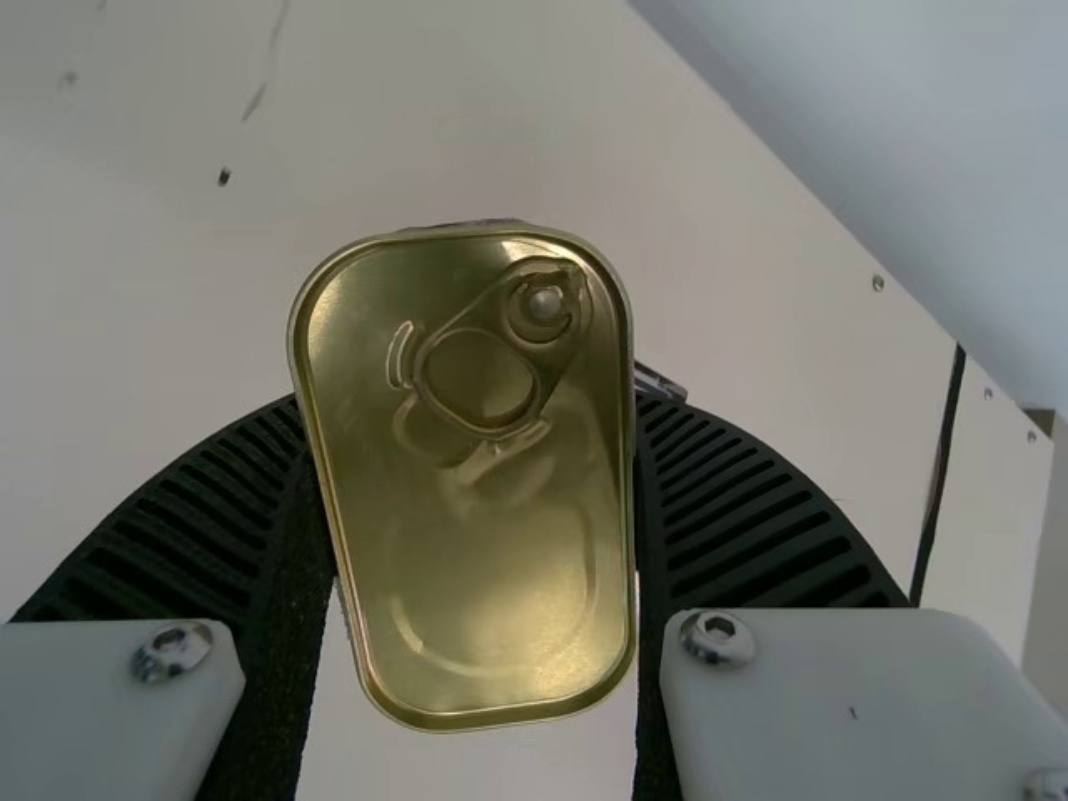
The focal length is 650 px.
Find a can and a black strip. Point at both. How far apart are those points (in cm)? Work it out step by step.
Can: at (461, 362), depth: about 10.6 cm
Black strip: at (958, 357), depth: about 65.7 cm
Difference across the image: about 44.5 cm
Depth difference = 65.7 - 10.6 = 55.1 cm
Distance = sqrt(difference across the image^2 + depth difference^2) = sqrt(44.5^2 + 55.1^2) = 70.8 cm
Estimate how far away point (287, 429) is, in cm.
11.4
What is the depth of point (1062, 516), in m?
0.84
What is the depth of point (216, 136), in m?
0.27
